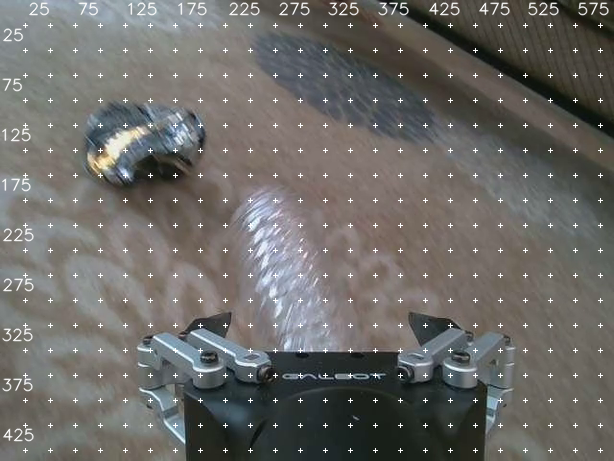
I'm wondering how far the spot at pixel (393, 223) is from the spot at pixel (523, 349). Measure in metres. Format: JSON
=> {"estimate_m": 0.170}
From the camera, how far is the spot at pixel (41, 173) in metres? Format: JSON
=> {"estimate_m": 0.280}
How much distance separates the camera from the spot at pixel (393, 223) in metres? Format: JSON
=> {"estimate_m": 0.407}
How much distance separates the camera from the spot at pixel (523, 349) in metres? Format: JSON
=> {"estimate_m": 0.337}
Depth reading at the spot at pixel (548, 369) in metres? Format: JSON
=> {"estimate_m": 0.329}
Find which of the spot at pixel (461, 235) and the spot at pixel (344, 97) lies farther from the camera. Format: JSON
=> {"estimate": "spot at pixel (344, 97)"}
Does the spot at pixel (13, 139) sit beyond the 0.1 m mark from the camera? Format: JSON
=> {"estimate": true}
